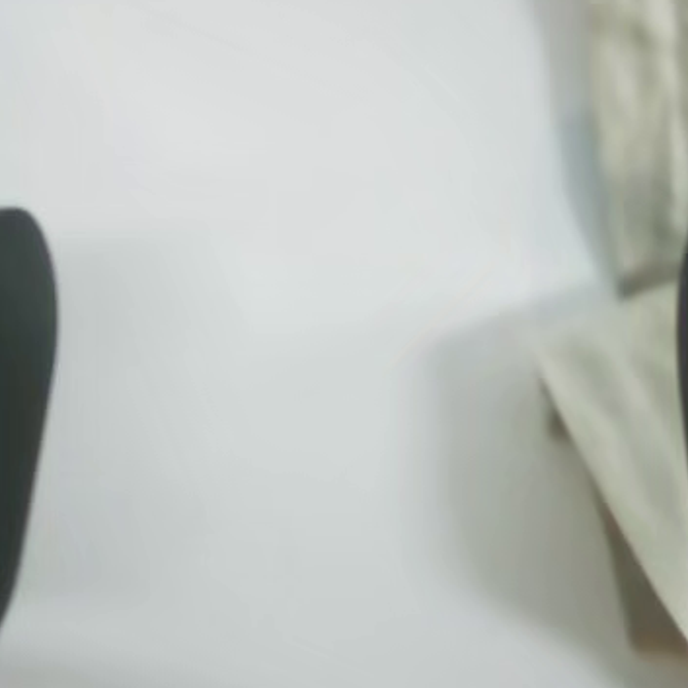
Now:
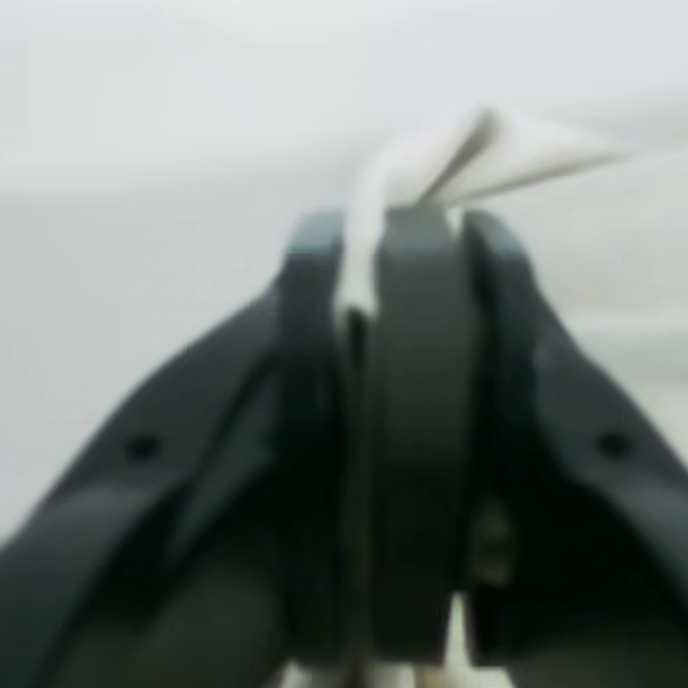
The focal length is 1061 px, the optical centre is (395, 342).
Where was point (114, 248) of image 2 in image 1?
out of view
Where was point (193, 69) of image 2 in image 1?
out of view
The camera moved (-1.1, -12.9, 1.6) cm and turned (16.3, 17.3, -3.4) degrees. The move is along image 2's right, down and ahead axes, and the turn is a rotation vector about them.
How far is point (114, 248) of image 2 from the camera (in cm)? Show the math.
Match in image 1: out of view, so can't triangulate
Depth ≈ 22.1 cm
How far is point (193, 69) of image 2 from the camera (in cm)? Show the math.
Match in image 1: out of view, so can't triangulate
Depth ≈ 22.2 cm
